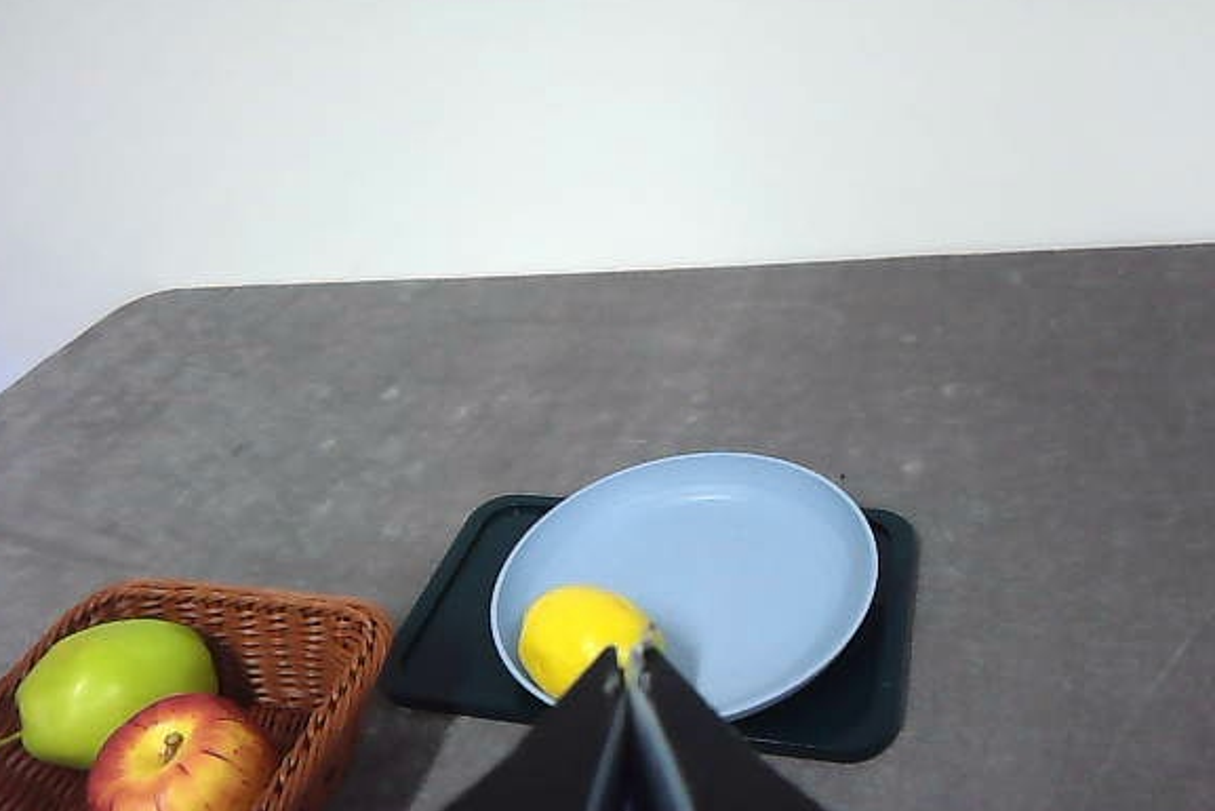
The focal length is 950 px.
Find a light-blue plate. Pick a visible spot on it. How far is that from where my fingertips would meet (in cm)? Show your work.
Where the fingertips would meet: at (637, 715), depth ≈ 12.3 cm
Light-blue plate: at (746, 552), depth ≈ 51.2 cm
Ahead = object depth − fingertip depth = 51.2 − 12.3 = 38.9 cm
Right of the fingertips ≈ 6.2 cm
Down from the fingertips ≈ 0.6 cm
Straight-line distance = √(ahead² + right² + down²) = √(38.9² + 6.2² + 0.6²) = 39.4 cm
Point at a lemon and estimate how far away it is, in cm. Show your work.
Location: (573, 622)
Opposite edges: (520, 658), (635, 607)
Span in the image = √((635 − 520)² + (658 − 607)²) = 126 px
True span ≈ 5.8 cm
Distance = focal length × true span ÷ span in the image = 950 × 5.8 ÷ 126 = 43.7 cm
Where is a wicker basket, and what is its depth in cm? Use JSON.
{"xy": [297, 658], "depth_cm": 47.8}
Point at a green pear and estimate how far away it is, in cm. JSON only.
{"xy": [104, 670], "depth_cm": 43.3}
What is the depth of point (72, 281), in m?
1.031
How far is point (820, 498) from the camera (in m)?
0.508
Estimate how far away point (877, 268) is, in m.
0.766
